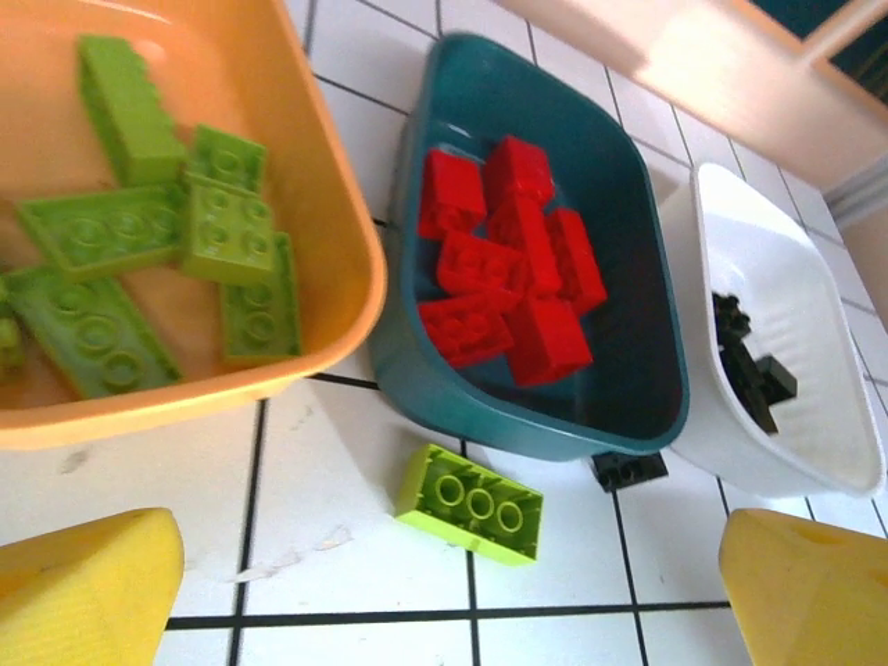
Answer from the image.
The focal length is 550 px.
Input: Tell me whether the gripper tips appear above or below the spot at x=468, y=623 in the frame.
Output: In the frame, the gripper tips are above the spot at x=468, y=623.
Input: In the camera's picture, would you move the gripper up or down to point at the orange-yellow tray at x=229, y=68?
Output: Nudge it up.
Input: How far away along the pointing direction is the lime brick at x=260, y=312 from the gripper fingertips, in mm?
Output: Looks like 145 mm.
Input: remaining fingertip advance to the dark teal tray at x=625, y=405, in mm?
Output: Roughly 183 mm ahead of the tips.
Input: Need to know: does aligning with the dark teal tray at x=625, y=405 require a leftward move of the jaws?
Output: no
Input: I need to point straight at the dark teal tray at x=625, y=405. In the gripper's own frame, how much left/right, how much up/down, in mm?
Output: You'd move 98 mm right and 95 mm down.
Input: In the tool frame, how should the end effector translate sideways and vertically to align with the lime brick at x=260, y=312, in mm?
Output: It's 80 mm left and 23 mm down.
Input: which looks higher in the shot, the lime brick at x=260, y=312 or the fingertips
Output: The lime brick at x=260, y=312 is higher in the shot.
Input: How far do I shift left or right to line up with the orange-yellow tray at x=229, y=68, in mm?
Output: It's 114 mm left.
